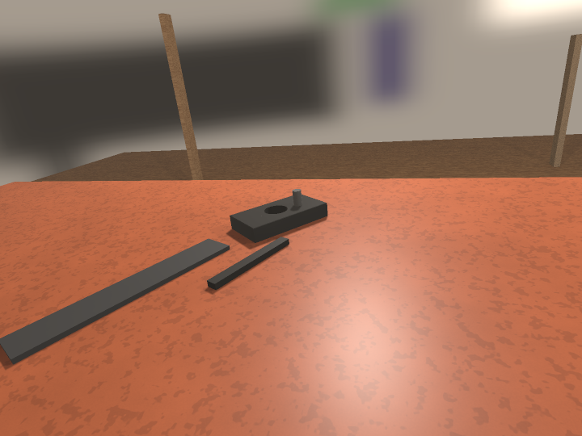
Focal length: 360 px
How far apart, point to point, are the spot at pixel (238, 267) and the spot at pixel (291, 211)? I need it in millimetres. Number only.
105

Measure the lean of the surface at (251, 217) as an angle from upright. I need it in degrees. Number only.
90

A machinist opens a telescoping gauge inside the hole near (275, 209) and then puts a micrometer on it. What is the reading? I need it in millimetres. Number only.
26

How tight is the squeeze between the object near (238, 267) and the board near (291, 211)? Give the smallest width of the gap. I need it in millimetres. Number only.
17

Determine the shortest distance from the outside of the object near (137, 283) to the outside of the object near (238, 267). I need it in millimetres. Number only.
35

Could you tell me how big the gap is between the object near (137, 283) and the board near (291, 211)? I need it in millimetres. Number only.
24

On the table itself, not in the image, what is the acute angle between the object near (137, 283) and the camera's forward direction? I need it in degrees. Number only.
42

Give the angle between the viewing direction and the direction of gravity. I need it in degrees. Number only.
68

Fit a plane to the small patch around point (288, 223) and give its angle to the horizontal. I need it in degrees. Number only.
90

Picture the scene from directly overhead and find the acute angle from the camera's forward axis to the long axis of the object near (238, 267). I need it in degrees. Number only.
42

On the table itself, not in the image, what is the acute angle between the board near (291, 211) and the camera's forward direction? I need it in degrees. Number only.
57

